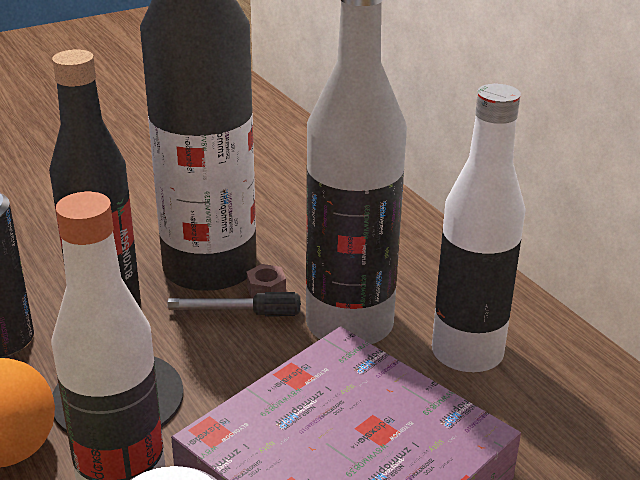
1. Please estimate how far the nut at pixel <265, 279> lies from the bottle at pixel <481, 241>. Answer in inches. Leave out the unit.
9.4
2. Is the distance from the camera to the nut at pixel <265, 279> greater than the distance to the bottle at pixel <481, 241>?
Yes.
3. What distance is there between the screwdriver at pixel <255, 304> and point <202, 203>, in inches? Leave out the unit.
3.8
4. How far back from the lens is the screwdriver at pixel <255, 304>, in inches? Leave out the unit.
32.4
